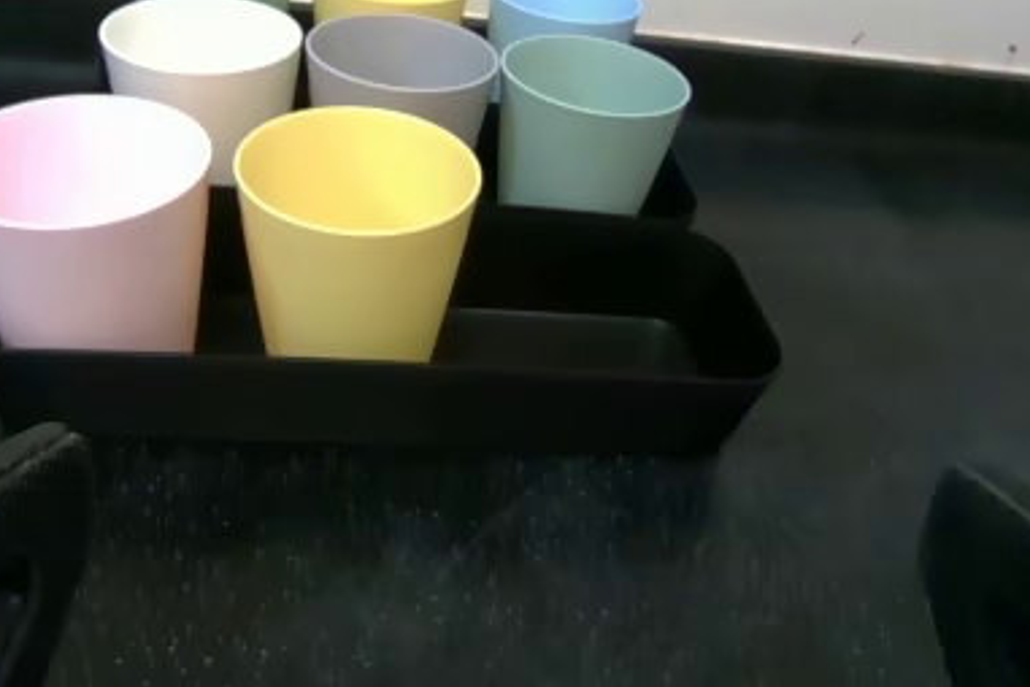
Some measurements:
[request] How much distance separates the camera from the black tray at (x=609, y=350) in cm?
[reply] 35.8
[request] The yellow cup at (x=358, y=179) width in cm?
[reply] 6.6
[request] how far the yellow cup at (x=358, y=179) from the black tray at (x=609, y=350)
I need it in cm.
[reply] 12.5
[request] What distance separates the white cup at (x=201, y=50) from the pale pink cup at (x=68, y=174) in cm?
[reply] 11.0
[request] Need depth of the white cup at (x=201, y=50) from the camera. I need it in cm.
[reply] 38.0
